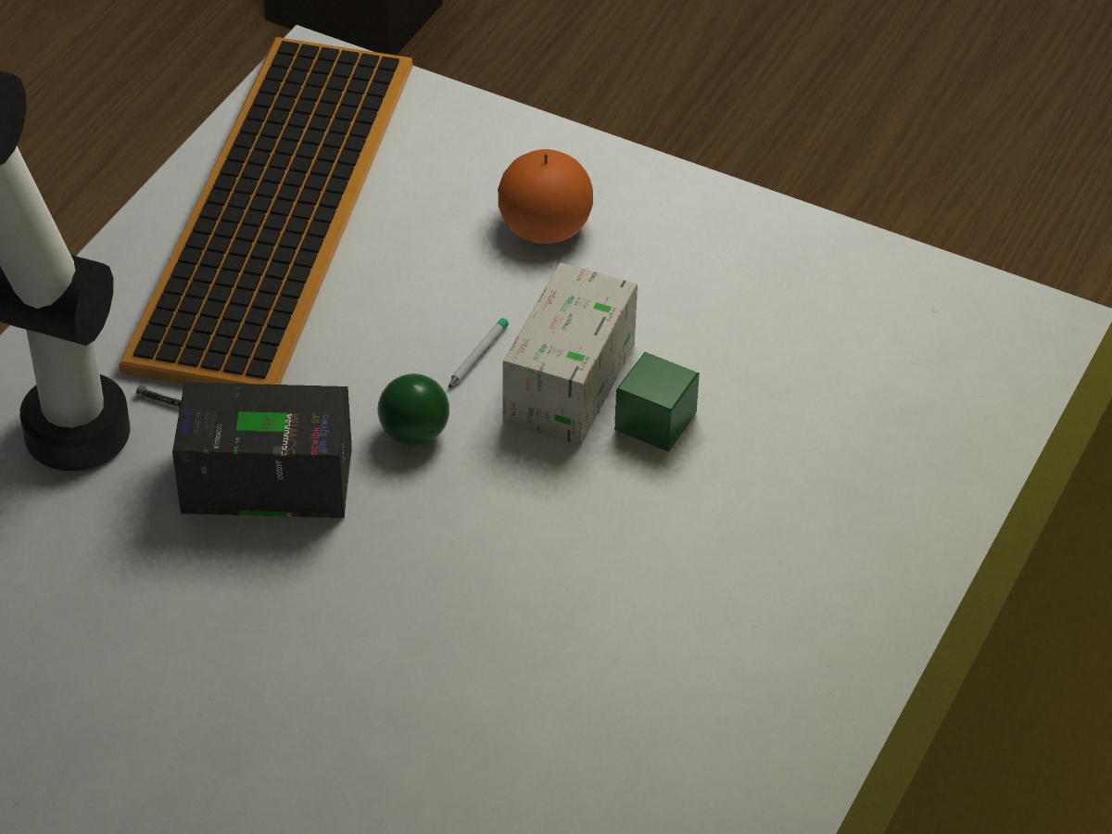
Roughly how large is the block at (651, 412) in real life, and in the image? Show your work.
True size ~ 6.5 cm
Endpoints: (641, 439), (671, 363)
Apparent size = sqrt((671 - 641)**2 + (439 - 363)**2) = 82 px
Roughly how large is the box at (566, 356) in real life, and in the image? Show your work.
True size ~ 14.1 cm
Endpoints: (528, 429), (609, 276)
Apparent size = sqrt((609 - 528)**2 + (429 - 276)**2) = 173 px
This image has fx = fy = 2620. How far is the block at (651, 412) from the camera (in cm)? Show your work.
Distance from the camera = focal length * true size / apparent size = 2620 * 6.5 / 82 = 207.7 cm
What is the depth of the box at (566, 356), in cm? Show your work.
Distance from the camera = focal length * true size / apparent size = 2620 * 14.1 / 173 = 213.5 cm
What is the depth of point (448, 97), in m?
2.374
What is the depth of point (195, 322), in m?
2.151
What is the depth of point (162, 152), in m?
3.645
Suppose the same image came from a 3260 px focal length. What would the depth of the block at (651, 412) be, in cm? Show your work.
Distance from the camera = focal length * true size / apparent size = 3260 * 6.5 / 82 = 258.4 cm
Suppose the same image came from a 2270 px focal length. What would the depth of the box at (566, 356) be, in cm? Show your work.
Distance from the camera = focal length * true size / apparent size = 2270 * 14.1 / 173 = 185.0 cm
